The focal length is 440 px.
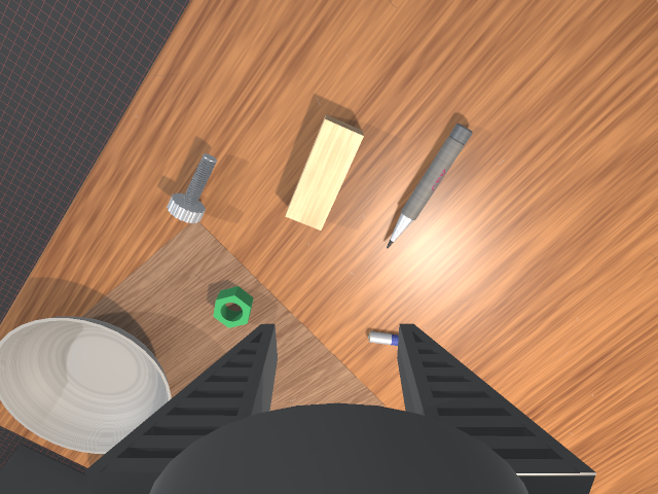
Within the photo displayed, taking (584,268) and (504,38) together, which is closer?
(504,38)

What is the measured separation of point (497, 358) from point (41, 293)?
17.76 inches

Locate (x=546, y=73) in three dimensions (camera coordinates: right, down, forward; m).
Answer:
(0.164, -0.130, 0.332)

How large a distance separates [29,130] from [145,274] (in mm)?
846

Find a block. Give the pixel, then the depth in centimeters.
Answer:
(324, 172), 34.4 centimeters

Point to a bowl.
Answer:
[79, 382]

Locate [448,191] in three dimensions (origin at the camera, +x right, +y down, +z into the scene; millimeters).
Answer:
(101, -46, 373)

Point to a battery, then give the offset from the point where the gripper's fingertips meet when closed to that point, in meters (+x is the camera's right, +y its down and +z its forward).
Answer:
(382, 338), offset (0.049, 0.054, 0.269)

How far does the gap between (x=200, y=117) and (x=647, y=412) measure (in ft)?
1.768

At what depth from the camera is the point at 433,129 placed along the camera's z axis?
351 mm

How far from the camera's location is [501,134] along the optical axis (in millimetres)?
352

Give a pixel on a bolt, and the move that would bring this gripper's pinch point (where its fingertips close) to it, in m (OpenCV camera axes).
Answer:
(190,201), offset (-0.116, -0.071, 0.202)

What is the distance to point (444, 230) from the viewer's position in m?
0.388

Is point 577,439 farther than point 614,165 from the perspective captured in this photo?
Yes

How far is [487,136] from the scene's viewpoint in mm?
353

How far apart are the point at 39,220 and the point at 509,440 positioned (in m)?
1.271

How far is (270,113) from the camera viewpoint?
13.69 inches

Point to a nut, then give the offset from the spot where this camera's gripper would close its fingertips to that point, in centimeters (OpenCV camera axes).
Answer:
(229,314), offset (-9.7, 3.0, 26.2)

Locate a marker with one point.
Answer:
(432, 179)

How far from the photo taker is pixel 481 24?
319 mm

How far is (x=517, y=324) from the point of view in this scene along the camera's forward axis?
429 millimetres

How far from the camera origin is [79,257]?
1.328ft
